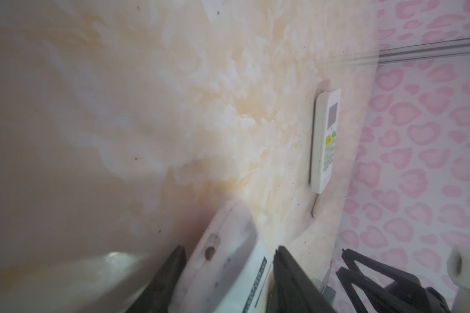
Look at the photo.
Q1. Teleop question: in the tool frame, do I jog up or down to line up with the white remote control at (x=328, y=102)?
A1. up

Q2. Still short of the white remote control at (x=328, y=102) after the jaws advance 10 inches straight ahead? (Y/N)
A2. N

